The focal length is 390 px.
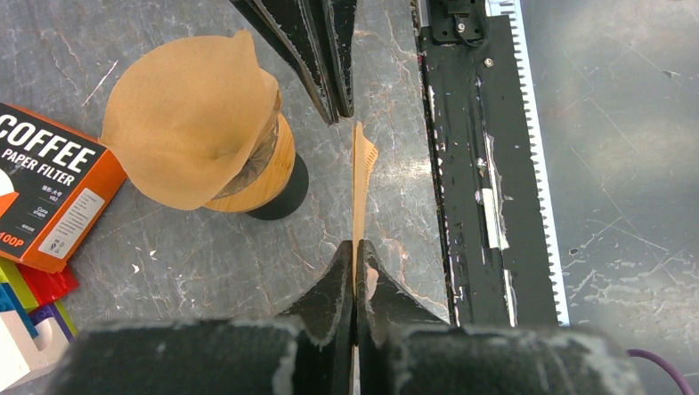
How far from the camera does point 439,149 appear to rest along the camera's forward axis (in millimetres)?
457

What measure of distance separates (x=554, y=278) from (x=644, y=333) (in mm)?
117

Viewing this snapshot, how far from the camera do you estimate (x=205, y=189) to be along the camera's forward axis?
0.23 metres

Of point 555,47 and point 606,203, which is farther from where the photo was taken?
point 555,47

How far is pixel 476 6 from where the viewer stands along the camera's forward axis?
47.3 cm

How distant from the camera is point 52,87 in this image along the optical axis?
0.48m

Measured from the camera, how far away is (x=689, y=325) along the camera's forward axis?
1.376 ft

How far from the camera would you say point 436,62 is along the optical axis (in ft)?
1.55

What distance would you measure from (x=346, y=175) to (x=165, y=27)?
0.29 meters

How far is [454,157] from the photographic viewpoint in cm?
45.5

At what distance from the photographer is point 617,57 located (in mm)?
467

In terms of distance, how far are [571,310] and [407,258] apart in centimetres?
19.4

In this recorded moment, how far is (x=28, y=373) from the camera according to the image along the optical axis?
35.6 cm

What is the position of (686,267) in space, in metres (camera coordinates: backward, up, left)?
(-0.428, -0.081, -0.389)

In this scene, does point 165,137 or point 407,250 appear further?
point 407,250

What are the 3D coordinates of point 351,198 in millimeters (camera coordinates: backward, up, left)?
(-451, -2, -2)

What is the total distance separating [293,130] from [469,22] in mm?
254

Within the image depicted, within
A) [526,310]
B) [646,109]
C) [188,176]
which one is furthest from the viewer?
[646,109]

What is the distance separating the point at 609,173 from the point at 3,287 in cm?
66.5

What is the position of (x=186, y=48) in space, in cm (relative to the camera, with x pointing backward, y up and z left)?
(-24.8, 9.5, 10.4)

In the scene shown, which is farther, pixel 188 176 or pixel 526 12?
pixel 526 12

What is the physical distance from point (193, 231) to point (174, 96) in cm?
22.2

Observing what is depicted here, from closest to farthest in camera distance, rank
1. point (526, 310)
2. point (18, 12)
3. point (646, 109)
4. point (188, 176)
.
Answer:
point (188, 176) < point (526, 310) < point (646, 109) < point (18, 12)
